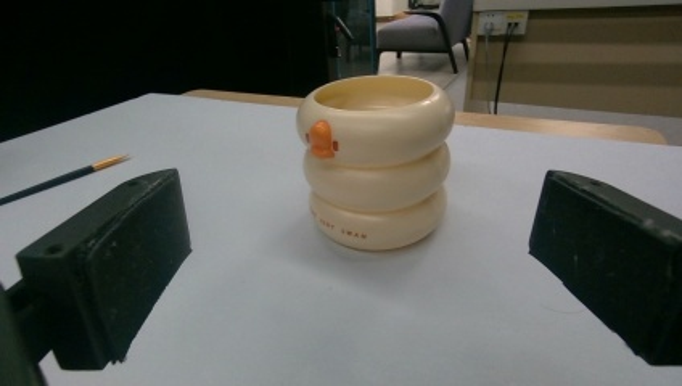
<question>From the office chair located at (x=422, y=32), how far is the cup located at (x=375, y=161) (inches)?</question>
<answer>~132.6 in</answer>
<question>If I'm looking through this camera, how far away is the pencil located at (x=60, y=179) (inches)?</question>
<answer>~14.9 in</answer>
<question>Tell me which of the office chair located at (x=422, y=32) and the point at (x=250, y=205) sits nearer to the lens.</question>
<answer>the point at (x=250, y=205)</answer>
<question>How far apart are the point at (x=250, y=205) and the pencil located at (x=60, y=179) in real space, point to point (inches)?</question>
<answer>~9.3 in</answer>
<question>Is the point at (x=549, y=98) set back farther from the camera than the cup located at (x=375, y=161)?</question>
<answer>yes</answer>
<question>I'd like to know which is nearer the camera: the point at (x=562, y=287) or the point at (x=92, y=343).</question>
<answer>the point at (x=92, y=343)</answer>
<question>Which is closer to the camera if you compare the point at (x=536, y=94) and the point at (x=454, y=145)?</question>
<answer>the point at (x=454, y=145)</answer>
